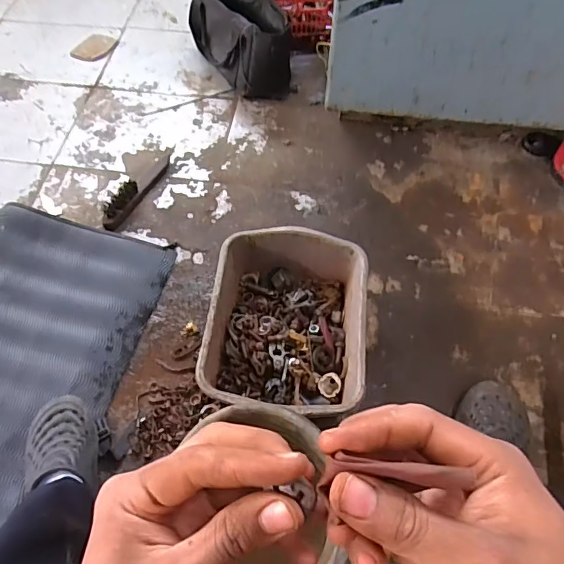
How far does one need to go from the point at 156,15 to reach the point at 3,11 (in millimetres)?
472

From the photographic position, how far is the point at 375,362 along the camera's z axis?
2.906 ft

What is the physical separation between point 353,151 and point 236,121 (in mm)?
299

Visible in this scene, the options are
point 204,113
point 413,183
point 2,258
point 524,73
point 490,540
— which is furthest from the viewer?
point 204,113

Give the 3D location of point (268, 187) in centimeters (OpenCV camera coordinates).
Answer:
(-3.2, -21.4, 110.1)

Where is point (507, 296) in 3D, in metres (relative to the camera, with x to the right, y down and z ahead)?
(0.437, 0.030, 0.961)

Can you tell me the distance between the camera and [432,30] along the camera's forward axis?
32.28 inches

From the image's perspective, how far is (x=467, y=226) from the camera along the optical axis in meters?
1.049

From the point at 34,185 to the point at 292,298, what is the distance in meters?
0.703

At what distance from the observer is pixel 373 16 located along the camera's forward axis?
807 mm

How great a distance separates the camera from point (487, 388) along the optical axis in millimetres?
809

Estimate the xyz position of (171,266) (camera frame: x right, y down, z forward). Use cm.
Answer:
(-23.0, -3.2, 99.6)

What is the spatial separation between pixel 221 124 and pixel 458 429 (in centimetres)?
112.2

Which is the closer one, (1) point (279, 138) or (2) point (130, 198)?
(2) point (130, 198)

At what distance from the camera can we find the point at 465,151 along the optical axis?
1157 mm

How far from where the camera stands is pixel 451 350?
895mm

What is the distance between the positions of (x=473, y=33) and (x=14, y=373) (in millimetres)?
983

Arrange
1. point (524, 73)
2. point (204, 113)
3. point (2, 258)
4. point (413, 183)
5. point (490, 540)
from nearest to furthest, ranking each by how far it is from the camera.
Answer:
1. point (490, 540)
2. point (524, 73)
3. point (2, 258)
4. point (413, 183)
5. point (204, 113)

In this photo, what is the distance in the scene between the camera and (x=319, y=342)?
0.831 meters

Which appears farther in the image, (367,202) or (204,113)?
(204,113)

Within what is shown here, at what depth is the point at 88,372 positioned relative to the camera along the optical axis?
0.857 metres

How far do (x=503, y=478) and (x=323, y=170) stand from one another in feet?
3.245

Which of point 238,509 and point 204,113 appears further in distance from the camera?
point 204,113
